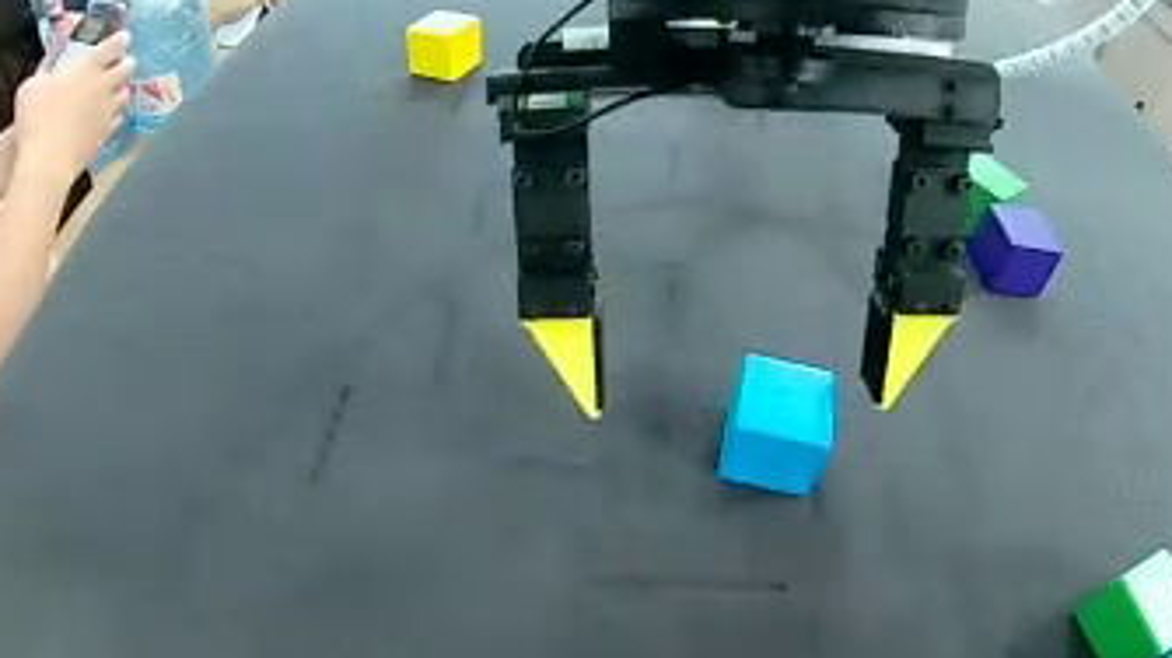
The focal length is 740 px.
Prompt: In a per-half count of items, which half's total, left or right, does the purple cube @ (1012, 246) not add to?
Response: left

Prompt: If a finger tracing straight across the picture must touch the blue cube @ (778, 439) before the purple cube @ (1012, 246), does it start from the left or right?
Response: left

Prompt: Suppose wrapping paper unrolled sideways across the frame reached the yellow cube @ (442, 43) first and the blue cube @ (778, 439) second. Which edge, left or right, did it start at?
Response: left

Prompt: Suppose the yellow cube @ (442, 43) is rotated so it points at the green cube @ (1135, 621). Does it then point right or left in the camera's view?
Response: right

Prompt: Working up from the photo's lower edge, would the purple cube @ (1012, 246) be met later than the yellow cube @ (442, 43)?
Response: no

